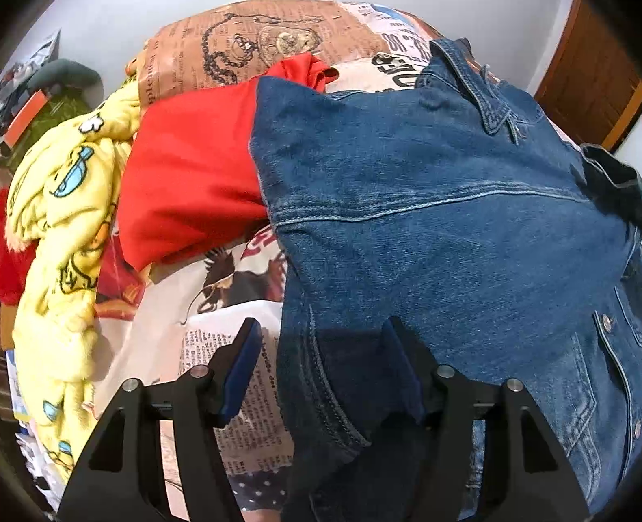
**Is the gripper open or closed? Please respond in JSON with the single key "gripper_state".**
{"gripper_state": "open"}

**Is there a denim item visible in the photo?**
Yes, a denim item is visible.

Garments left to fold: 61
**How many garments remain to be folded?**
61 garments

**Distance from the surface at [410, 259] to the red garment @ [188, 173]? No need to be exact. Spell it out.**
Seventeen centimetres

**distance from the surface at [291, 72] to the surface at [254, 271]? No need to be exact. Spell it out.**
Nineteen centimetres

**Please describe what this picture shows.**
A black two-jawed gripper is positioned over a blue denim garment, which lies beside red and yellow fabric items on a surface covered with a newspaper-style print.

